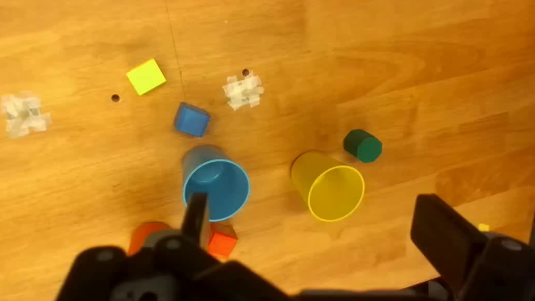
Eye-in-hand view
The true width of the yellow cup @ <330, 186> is 10 centimetres.
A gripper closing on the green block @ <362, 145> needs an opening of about 4 centimetres.
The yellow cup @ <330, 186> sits 54 centimetres from the camera.
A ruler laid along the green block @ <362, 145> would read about 5 centimetres.
